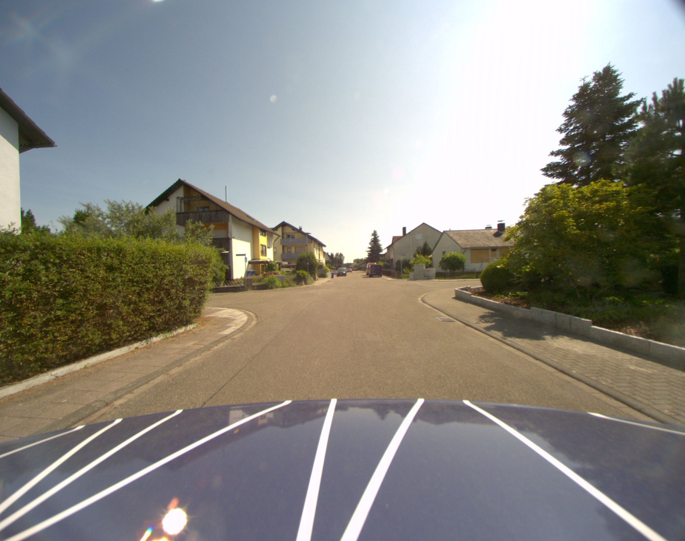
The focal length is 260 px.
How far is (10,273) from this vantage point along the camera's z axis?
3100 mm

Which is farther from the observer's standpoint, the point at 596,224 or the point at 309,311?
the point at 309,311

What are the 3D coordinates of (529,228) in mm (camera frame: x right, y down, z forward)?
(5566, -1240, 7870)

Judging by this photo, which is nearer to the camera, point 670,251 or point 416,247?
point 670,251

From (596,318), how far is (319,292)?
14.1m

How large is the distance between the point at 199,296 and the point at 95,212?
3.48 meters

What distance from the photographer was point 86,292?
13.1 ft

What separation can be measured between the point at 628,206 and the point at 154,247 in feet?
41.4

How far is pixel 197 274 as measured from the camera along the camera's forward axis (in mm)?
6641

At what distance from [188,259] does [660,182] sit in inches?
512

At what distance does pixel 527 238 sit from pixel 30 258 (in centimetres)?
1079

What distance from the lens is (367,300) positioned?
1291cm

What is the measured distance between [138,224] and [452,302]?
1158cm

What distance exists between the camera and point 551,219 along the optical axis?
733cm

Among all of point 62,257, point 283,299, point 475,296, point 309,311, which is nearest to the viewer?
point 62,257

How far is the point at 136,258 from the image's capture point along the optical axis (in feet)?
16.2

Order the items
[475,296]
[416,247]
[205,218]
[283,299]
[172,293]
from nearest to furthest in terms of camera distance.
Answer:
[172,293], [475,296], [283,299], [205,218], [416,247]

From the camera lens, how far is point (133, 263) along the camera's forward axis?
484 centimetres

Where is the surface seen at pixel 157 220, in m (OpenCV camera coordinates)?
(-5.86, -1.57, 7.95)

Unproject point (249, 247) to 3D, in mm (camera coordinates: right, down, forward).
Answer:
(-10681, -2622, 28996)

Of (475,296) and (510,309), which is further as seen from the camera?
(475,296)

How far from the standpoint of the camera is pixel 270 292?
65.8 ft

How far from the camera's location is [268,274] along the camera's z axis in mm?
26047
